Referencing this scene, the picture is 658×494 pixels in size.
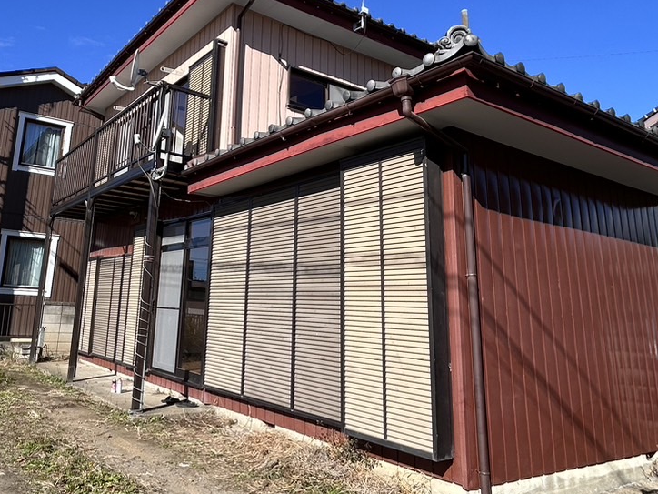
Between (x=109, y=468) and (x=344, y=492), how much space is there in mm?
2215

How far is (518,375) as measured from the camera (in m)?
5.35

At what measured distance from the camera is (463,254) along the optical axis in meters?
4.99

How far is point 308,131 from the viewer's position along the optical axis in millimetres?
5725

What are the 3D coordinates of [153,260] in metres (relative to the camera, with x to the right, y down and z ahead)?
(-2.71, 0.18, 7.99)

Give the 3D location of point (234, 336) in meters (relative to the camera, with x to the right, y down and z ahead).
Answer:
(-1.32, 1.15, 7.34)

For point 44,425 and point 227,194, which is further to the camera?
point 227,194

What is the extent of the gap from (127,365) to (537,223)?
7.45 meters

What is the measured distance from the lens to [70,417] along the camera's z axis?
7064mm

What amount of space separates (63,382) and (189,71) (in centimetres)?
602

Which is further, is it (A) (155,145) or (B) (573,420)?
(A) (155,145)

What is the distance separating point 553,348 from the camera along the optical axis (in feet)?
18.9

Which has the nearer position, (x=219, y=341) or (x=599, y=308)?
(x=599, y=308)

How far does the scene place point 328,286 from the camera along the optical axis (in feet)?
19.8

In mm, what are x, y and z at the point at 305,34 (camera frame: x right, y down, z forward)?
(-436, -3625, 8859)

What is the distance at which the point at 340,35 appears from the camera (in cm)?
898

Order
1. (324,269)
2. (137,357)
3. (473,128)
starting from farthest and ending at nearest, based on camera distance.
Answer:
(137,357), (324,269), (473,128)

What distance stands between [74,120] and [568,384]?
14.6 m

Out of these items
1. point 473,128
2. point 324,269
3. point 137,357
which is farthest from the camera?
point 137,357

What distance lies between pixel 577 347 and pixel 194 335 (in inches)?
196

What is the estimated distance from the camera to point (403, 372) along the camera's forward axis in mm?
5134

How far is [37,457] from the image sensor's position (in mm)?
5356

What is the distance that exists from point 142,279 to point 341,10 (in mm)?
5406
